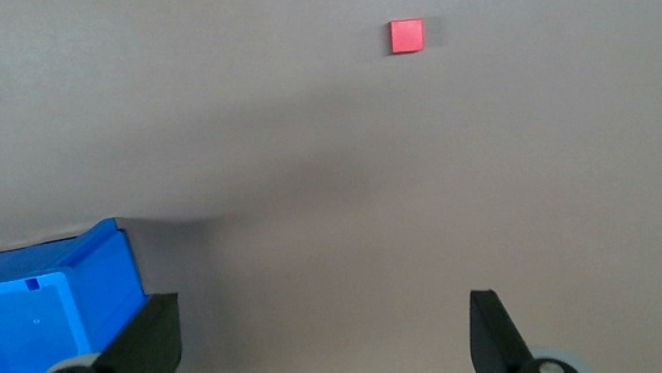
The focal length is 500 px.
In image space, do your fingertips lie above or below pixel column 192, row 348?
above
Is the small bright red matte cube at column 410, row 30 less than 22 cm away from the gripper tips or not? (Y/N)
N
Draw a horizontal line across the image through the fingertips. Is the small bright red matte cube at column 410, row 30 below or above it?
above
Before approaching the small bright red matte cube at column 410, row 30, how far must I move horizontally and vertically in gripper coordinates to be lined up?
7.3 cm right and 11.5 cm up
